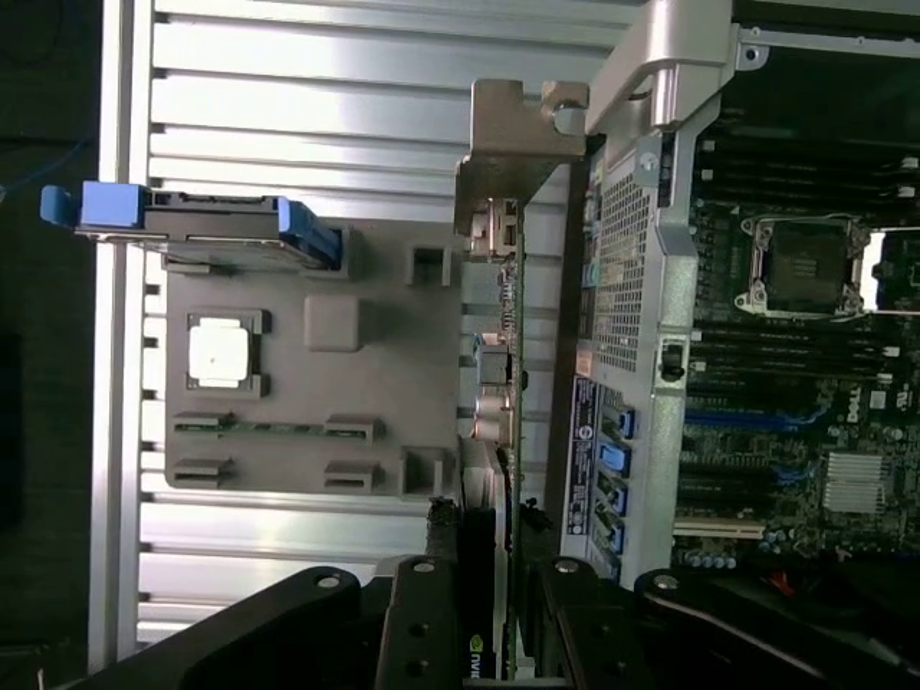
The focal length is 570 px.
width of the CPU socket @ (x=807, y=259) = 8.0 centimeters.
